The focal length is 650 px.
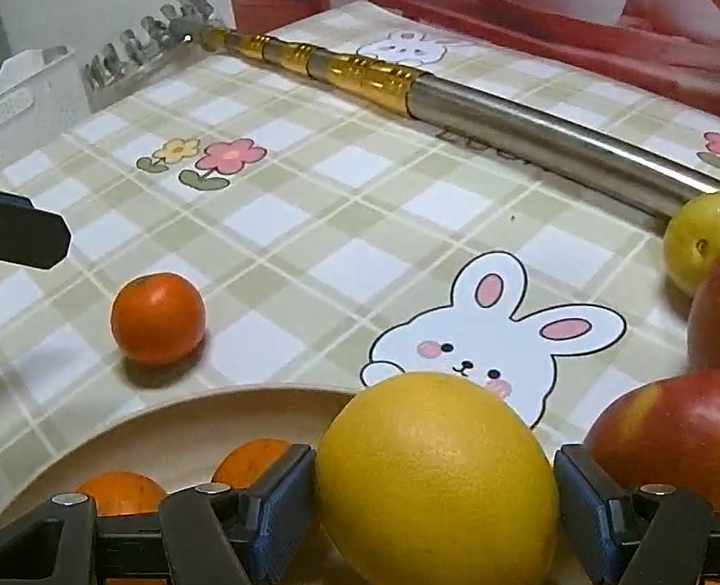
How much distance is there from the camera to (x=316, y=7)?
792mm

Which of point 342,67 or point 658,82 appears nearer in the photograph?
point 342,67

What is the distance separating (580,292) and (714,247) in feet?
0.20

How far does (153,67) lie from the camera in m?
0.57

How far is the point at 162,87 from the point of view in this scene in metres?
0.48

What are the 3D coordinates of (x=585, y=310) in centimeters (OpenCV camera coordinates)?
(9.1, 0.7, 25.5)

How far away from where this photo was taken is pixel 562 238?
0.29 meters

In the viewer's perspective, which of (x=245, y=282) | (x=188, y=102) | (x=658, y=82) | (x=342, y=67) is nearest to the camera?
(x=245, y=282)

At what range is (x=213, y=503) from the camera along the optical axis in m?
0.10

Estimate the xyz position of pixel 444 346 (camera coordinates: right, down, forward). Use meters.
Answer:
(0.032, 0.021, 0.249)

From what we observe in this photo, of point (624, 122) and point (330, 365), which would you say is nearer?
point (330, 365)

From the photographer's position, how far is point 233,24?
91.5 cm

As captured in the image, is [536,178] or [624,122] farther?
[624,122]

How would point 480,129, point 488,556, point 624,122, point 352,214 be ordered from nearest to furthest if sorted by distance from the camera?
point 488,556, point 352,214, point 480,129, point 624,122

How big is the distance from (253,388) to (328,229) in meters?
0.13

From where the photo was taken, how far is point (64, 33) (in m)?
1.27

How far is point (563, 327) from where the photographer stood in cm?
24.9

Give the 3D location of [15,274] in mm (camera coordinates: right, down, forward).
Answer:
(-186, -10, 318)

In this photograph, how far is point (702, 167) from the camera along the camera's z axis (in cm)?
32.9

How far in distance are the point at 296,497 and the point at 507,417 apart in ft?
0.15

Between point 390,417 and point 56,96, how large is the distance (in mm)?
1183

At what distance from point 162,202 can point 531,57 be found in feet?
0.98

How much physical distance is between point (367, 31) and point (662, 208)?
1.130ft
